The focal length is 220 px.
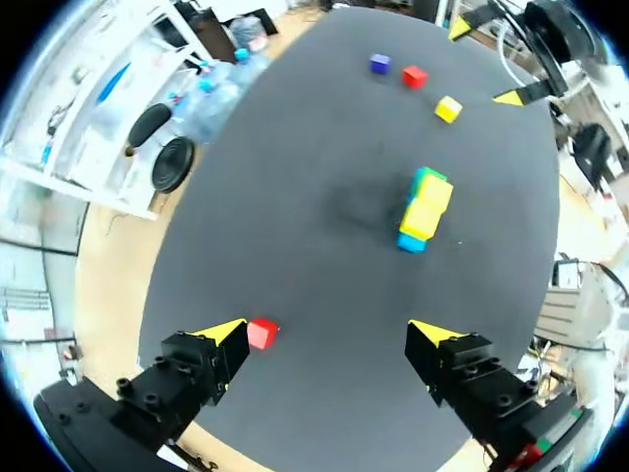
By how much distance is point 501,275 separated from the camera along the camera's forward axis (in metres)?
0.234

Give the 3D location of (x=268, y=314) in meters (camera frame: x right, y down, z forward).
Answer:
(-0.066, 0.109, 0.290)

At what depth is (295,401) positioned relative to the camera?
26.0 centimetres

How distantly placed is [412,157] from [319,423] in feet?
1.419

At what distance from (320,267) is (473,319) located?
23.5 centimetres

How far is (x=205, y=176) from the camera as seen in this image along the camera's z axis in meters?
0.348

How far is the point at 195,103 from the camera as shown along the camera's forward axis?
904 mm

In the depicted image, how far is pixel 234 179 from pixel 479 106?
0.479 m

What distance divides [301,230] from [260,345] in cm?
16.5

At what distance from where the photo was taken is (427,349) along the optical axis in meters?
0.071

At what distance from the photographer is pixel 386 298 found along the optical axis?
26.5cm

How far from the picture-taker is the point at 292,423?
25.3 cm

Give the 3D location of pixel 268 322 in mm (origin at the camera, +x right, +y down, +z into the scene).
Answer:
(-65, 119, 283)

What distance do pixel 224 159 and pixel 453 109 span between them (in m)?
0.394

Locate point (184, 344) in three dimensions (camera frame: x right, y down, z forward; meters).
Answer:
(-0.051, 0.041, 0.067)

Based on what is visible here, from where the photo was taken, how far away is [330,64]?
1.141 ft

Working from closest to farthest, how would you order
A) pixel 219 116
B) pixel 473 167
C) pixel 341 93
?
1. pixel 473 167
2. pixel 341 93
3. pixel 219 116

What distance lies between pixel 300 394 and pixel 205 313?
0.638 feet

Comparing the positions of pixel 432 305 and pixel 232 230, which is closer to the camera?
pixel 432 305

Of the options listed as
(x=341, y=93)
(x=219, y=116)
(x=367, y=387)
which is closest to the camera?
(x=367, y=387)

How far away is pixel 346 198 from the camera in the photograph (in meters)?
0.296

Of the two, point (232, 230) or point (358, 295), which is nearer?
point (358, 295)

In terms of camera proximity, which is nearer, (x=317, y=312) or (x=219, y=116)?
(x=317, y=312)
